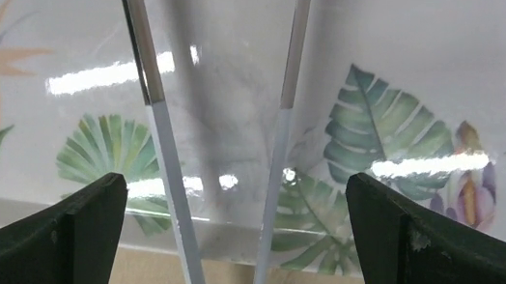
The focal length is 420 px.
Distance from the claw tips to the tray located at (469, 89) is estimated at 4 inches.
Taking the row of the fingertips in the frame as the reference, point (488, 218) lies below it.
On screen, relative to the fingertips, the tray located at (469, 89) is higher.
